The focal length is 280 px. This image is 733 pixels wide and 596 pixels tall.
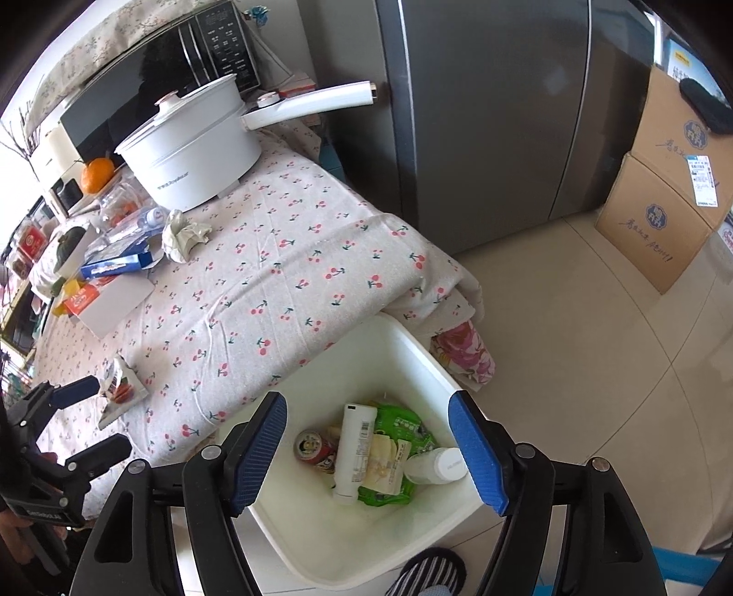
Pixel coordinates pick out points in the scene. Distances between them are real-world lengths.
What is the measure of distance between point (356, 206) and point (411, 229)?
73 millimetres

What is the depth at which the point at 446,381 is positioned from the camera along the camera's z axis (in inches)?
9.57

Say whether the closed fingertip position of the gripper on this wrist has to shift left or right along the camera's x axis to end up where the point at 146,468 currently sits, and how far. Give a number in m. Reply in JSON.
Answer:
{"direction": "left", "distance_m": 0.073}

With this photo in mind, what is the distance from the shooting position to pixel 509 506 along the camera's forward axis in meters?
0.057

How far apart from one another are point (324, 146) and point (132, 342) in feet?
2.353

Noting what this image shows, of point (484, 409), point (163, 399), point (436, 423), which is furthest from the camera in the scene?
point (484, 409)

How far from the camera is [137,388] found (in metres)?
0.213

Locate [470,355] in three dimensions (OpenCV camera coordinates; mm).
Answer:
(141, 45, 371)

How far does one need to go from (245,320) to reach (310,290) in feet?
0.223

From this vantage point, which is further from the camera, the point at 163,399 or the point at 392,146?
the point at 392,146

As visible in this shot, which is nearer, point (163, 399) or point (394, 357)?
point (163, 399)

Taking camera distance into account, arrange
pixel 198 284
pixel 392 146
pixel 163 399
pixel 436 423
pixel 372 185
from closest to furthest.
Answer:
pixel 163 399 → pixel 198 284 → pixel 436 423 → pixel 392 146 → pixel 372 185

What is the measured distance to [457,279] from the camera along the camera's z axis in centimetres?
26.4

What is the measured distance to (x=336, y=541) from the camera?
0.268m

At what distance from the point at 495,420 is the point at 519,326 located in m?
0.206

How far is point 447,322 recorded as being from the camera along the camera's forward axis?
31.4 centimetres

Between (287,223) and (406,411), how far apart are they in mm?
320

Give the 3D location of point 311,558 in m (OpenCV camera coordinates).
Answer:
(-0.054, 0.224, 0.194)

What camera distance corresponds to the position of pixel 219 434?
231 mm

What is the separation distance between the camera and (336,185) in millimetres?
327

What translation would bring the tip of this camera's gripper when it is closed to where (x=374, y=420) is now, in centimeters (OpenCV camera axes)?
(0.7, 11.3, 28.5)

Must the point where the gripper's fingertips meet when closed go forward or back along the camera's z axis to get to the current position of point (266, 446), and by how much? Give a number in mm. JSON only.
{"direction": "back", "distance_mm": 42}

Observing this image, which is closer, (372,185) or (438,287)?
(438,287)

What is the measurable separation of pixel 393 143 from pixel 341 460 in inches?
20.31

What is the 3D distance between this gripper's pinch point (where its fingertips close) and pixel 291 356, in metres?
0.112

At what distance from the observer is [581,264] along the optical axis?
23.04 inches

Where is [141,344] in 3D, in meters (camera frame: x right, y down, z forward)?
(-0.274, 0.027, 0.259)
